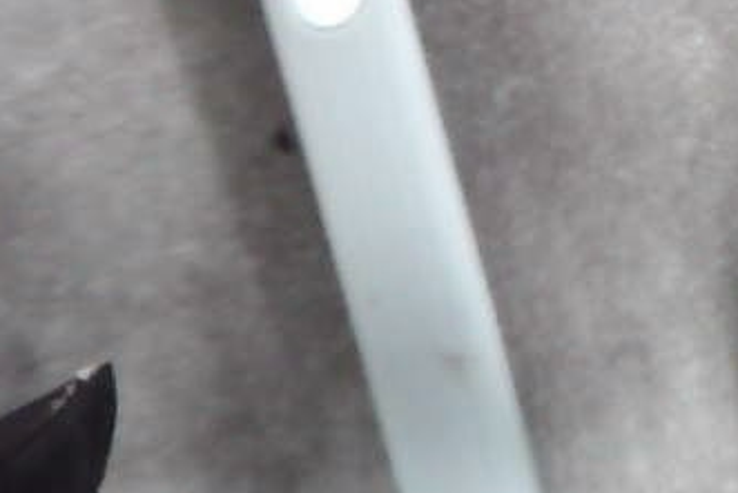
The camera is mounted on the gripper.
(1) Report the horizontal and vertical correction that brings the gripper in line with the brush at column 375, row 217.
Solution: 0.014 m left / 0.015 m up
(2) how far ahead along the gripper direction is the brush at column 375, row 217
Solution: 0.035 m
